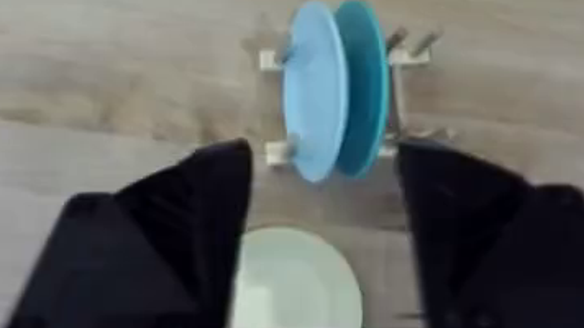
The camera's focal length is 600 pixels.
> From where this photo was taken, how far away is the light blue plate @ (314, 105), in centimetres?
It's 36.8 cm away.
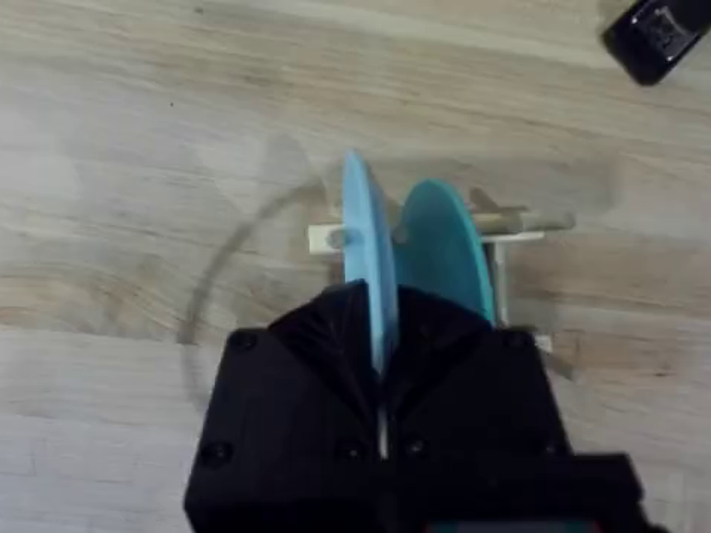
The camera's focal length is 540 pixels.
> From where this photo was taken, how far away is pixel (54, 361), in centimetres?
It's 28.8 cm away.
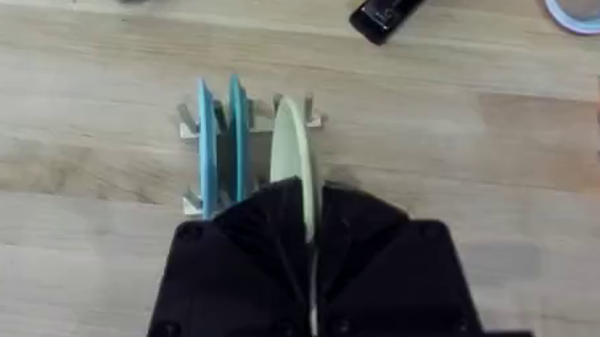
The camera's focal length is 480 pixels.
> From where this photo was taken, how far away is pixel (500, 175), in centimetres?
It's 44.6 cm away.
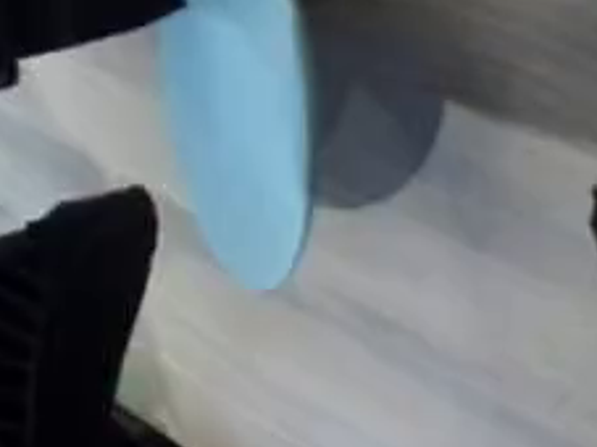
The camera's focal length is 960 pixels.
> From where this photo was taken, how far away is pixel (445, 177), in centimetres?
It's 27.7 cm away.
